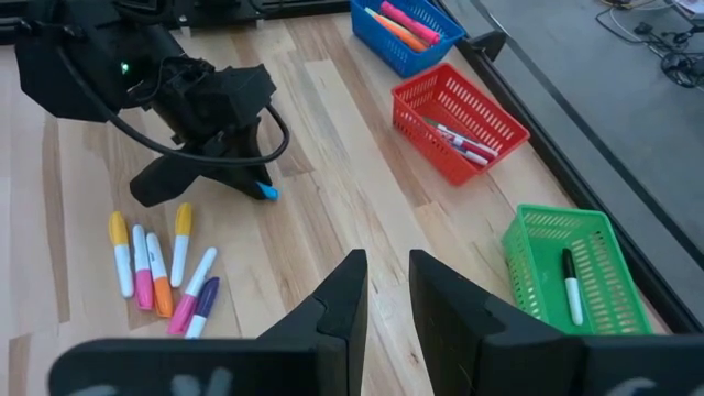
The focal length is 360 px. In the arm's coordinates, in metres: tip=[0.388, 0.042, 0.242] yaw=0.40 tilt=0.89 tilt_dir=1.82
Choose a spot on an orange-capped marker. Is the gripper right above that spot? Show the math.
Orange-capped marker: at (162, 289)
Where the gripper would land: (313, 355)
Gap right in the picture ≈ -0.143 m
Gap up in the picture ≈ 0.050 m
Picture right, in the arm's axes = (cos(yaw), sin(yaw)) = (cos(0.40), sin(0.40)) = (0.921, 0.389)
Picture up, in the arm's axes = (-sin(yaw), cos(yaw)) = (-0.389, 0.921)
Move = gap right × picture right + gap up × picture up = -0.143 × (0.921, 0.389) + 0.050 × (-0.389, 0.921) = (-0.151, -0.010) m
New position = tip + move = (0.388, 0.042) + (-0.151, -0.010) = (0.237, 0.032) m
Distance to move = √((-0.151)² + (-0.010)²) = 0.151 m
Lined up (within 0.02 m)? 0.151 ≥ 0.02, so no
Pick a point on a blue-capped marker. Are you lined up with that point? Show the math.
Blue-capped marker: at (270, 191)
Where the gripper would land: (313, 355)
Gap right in the picture ≈ -0.058 m
Gap up in the picture ≈ 0.163 m
Picture right, in the arm's axes = (cos(yaw), sin(yaw)) = (cos(0.40), sin(0.40)) = (0.921, 0.389)
Picture up, in the arm's axes = (-sin(yaw), cos(yaw)) = (-0.389, 0.921)
Move = gap right × picture right + gap up × picture up = -0.058 × (0.921, 0.389) + 0.163 × (-0.389, 0.921) = (-0.117, 0.128) m
New position = tip + move = (0.388, 0.042) + (-0.117, 0.128) = (0.271, 0.170) m
Distance to move = √((-0.117)² + 0.128²) = 0.173 m
Lined up (within 0.02 m)? 0.173 ≥ 0.02, so no
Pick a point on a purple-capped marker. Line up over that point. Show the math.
Purple-capped marker: at (209, 292)
Where the gripper would land: (313, 355)
Gap right in the picture ≈ -0.101 m
Gap up in the picture ≈ 0.050 m
Picture right, in the arm's axes = (cos(yaw), sin(yaw)) = (cos(0.40), sin(0.40)) = (0.921, 0.389)
Picture up, in the arm's axes = (-sin(yaw), cos(yaw)) = (-0.389, 0.921)
Move = gap right × picture right + gap up × picture up = -0.101 × (0.921, 0.389) + 0.050 × (-0.389, 0.921) = (-0.112, 0.007) m
New position = tip + move = (0.388, 0.042) + (-0.112, 0.007) = (0.276, 0.049) m
Distance to move = √((-0.112)² + 0.007²) = 0.112 m
Lined up to begin with (within 0.02 m)? 0.112 ≥ 0.02, so no
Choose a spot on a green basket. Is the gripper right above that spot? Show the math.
Green basket: at (548, 229)
Where the gripper would land: (313, 355)
Gap right in the picture ≈ 0.266 m
Gap up in the picture ≈ 0.139 m
Picture right, in the arm's axes = (cos(yaw), sin(yaw)) = (cos(0.40), sin(0.40)) = (0.921, 0.389)
Picture up, in the arm's axes = (-sin(yaw), cos(yaw)) = (-0.389, 0.921)
Move = gap right × picture right + gap up × picture up = 0.266 × (0.921, 0.389) + 0.139 × (-0.389, 0.921) = (0.191, 0.231) m
New position = tip + move = (0.388, 0.042) + (0.191, 0.231) = (0.579, 0.273) m
Distance to move = √(0.191² + 0.231²) = 0.300 m
Lined up (within 0.02 m)? 0.300 ≥ 0.02, so no
